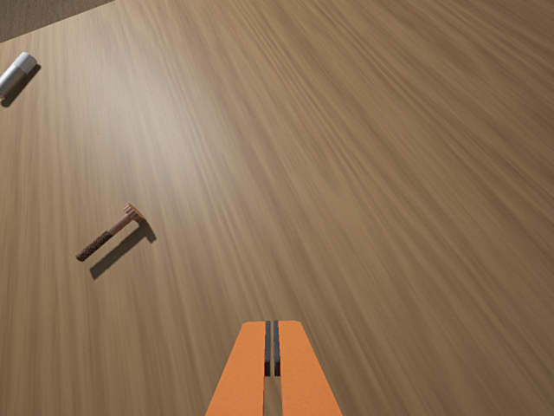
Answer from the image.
Q1. Give the depth of the bolt at (111, 231) relative to the camera. A rough figure will do.
A1. Approx. 14 cm.

Q2. Which is at a greater distance from the camera, the spot at pixel (292, 148) or the battery at (16, 74)?
A2. The battery at (16, 74).

Q3. Of the spot at pixel (80, 204) and the spot at pixel (167, 320), which has the smaller depth?
A3. The spot at pixel (167, 320).

Q4. From this vantage point, how far off is the spot at pixel (402, 405)? A rough figure will do.
A4. Approx. 10 cm.

